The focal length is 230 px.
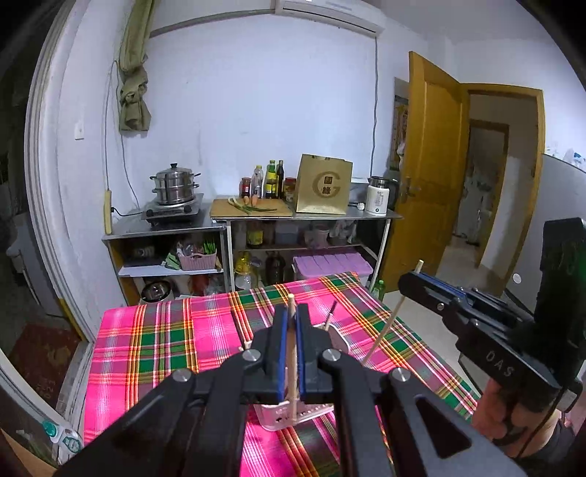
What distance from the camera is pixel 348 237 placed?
5.566ft

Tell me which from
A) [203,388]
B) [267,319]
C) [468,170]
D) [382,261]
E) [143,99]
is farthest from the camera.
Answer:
[468,170]

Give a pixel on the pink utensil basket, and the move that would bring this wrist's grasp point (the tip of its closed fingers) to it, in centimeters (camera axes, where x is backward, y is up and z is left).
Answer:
(278, 416), offset (-13.6, -20.7, 1.7)

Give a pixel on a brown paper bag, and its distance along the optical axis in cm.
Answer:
[322, 189], 117.2 cm

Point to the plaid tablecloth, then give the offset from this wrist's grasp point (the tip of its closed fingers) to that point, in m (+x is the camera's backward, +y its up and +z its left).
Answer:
(164, 348), offset (-0.277, -0.178, 0.275)

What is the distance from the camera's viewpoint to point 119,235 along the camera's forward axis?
946mm

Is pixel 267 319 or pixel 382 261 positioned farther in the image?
pixel 382 261

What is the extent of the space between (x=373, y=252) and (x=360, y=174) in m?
0.624

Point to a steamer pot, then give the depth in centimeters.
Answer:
[175, 185], 108.5 centimeters

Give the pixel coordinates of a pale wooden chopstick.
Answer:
(291, 370)

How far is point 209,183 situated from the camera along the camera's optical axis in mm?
1422

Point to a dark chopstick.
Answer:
(331, 312)

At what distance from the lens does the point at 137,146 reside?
3.776ft

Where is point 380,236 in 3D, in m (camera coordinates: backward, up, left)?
(-1.523, 0.113, -0.647)

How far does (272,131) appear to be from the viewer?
1.366 meters

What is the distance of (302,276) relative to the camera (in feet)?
4.693

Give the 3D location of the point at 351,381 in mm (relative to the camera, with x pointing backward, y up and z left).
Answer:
(-63, -42, -20)

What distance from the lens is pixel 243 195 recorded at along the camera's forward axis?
1.480 m

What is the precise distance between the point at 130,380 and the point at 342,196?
123.7cm

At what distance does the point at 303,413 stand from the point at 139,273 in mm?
1225

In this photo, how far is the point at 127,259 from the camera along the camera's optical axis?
113.0 cm

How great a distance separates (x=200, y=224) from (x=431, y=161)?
161.5 centimetres

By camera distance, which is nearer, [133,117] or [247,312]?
[247,312]
